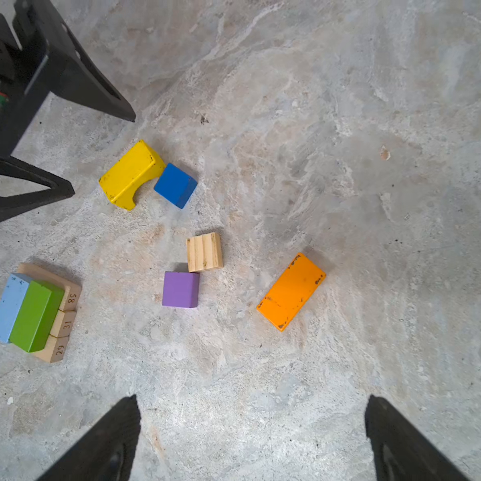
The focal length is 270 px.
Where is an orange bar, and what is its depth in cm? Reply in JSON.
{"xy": [291, 292], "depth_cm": 22.3}
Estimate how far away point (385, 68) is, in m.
0.239
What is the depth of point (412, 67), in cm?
23.4
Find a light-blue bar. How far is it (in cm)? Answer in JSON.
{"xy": [10, 307], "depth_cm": 27.0}
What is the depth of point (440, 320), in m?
0.208
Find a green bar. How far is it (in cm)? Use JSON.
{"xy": [35, 314], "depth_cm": 26.2}
